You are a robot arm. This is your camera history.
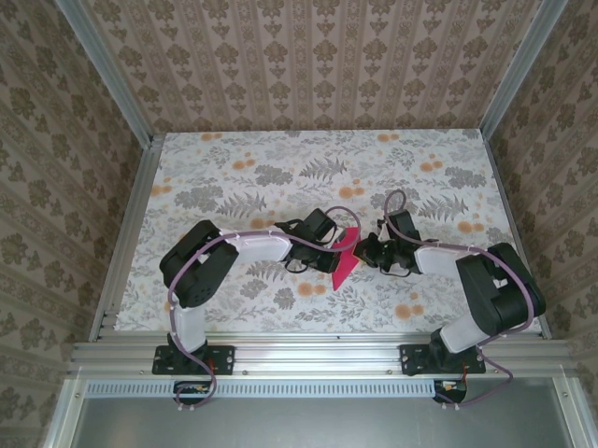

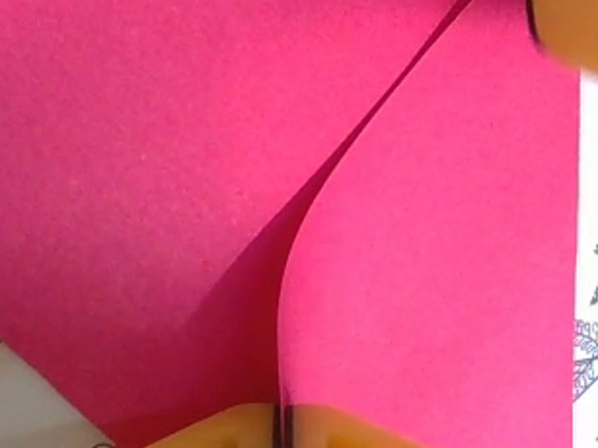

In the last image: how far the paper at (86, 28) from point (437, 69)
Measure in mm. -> 45
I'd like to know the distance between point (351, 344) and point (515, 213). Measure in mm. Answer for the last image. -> 30
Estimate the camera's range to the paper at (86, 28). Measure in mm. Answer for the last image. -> 81
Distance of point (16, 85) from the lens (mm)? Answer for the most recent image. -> 79
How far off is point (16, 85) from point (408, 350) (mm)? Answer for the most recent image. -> 60
